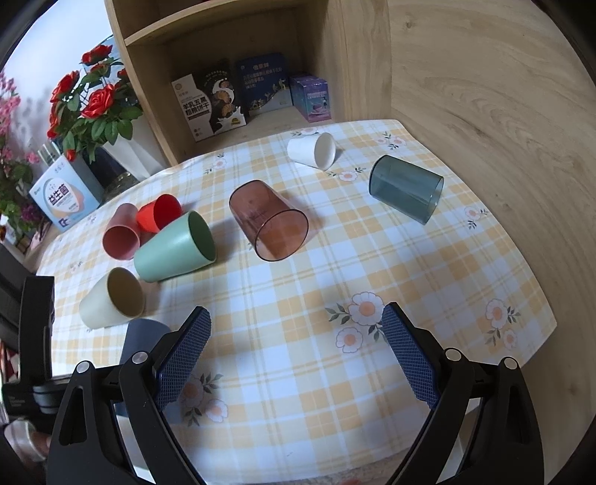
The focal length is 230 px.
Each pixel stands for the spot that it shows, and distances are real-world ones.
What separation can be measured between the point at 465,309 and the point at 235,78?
0.734 m

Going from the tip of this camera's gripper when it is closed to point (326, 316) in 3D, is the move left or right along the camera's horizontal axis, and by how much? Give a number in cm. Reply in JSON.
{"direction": "right", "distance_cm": 3.2}

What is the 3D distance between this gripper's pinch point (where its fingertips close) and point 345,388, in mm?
119

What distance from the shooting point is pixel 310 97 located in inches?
20.07

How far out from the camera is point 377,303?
23.1 cm

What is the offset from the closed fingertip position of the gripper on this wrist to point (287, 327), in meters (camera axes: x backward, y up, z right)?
(-0.103, -0.046, -0.009)

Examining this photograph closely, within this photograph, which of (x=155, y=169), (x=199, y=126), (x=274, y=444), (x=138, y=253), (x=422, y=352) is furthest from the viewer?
(x=199, y=126)

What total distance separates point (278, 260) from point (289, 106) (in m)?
0.631

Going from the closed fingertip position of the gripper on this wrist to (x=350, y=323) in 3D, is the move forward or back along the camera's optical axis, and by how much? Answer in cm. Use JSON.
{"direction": "forward", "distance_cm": 9.4}

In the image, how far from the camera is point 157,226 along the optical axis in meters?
0.310

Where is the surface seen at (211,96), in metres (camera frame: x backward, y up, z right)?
(-0.528, 0.438, -0.240)

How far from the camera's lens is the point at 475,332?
185 mm

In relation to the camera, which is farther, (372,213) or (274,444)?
(372,213)

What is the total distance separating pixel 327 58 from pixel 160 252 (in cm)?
54.4

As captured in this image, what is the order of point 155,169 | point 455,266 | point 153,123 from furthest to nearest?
point 155,169
point 153,123
point 455,266

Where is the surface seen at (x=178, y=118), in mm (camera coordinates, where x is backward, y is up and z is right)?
(-506, 358, -318)

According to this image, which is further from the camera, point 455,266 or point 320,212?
point 320,212

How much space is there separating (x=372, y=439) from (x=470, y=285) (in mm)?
205

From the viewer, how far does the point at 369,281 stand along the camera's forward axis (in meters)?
0.248

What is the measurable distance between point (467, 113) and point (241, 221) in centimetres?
39.7

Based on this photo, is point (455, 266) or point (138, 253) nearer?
point (455, 266)

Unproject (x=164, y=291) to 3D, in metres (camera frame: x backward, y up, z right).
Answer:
(-0.282, -0.060, -0.182)

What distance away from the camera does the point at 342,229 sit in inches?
11.78

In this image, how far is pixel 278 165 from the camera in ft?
1.355

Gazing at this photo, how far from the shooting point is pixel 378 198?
0.314 m

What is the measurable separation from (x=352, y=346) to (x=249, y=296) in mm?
128

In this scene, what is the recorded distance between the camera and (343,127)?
466 mm
